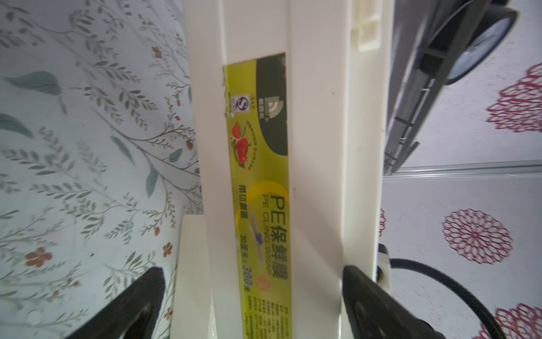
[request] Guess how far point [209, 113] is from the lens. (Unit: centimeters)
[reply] 9.7 centimeters
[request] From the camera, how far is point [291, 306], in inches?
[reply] 4.0 inches
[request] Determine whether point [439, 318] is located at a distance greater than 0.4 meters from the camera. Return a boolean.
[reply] True
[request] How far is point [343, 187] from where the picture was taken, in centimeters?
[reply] 8.3 centimeters
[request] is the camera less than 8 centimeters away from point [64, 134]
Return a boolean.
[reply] False
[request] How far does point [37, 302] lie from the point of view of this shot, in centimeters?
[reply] 14.7 centimeters
